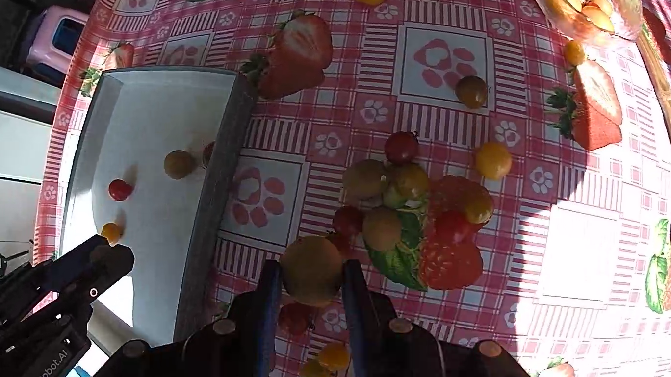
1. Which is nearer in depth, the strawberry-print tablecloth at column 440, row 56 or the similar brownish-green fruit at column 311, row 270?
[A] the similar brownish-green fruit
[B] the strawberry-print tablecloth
A
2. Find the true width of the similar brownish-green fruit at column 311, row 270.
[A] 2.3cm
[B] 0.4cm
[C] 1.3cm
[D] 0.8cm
A
